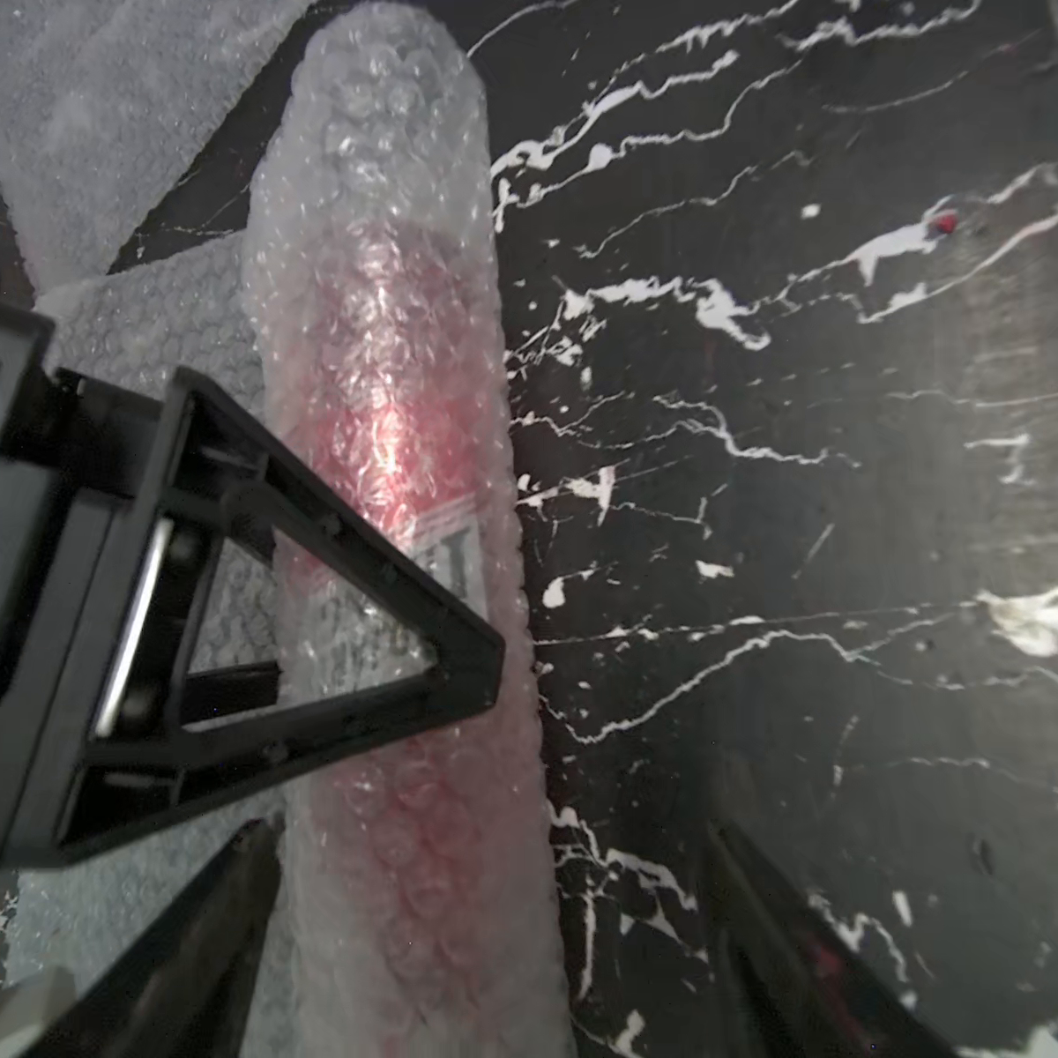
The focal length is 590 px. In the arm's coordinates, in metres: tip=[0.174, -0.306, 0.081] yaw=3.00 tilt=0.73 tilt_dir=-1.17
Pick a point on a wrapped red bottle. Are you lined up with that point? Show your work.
Wrapped red bottle: pixel (397, 459)
Spot straight below the gripper: (602, 753)
Error right in the picture ≈ -0.031 m
Error up in the picture ≈ 0.067 m
Picture right, in the arm's axes = (cos(yaw), sin(yaw)) = (cos(3.00), sin(3.00)) = (-0.990, 0.141)
Picture up, in the arm's axes = (-sin(yaw), cos(yaw)) = (-0.141, -0.990)
Move = error right × picture right + error up × picture up = -0.031 × (-0.990, 0.141) + 0.067 × (-0.141, -0.990) = (0.021, -0.071) m
Goal = tip + move = (0.174, -0.306) + (0.021, -0.071) = (0.195, -0.377) m
Distance to move = √(0.021² + (-0.071)²) = 0.074 m
Lined up (within 0.02 m)? 0.074 ≥ 0.02, so no
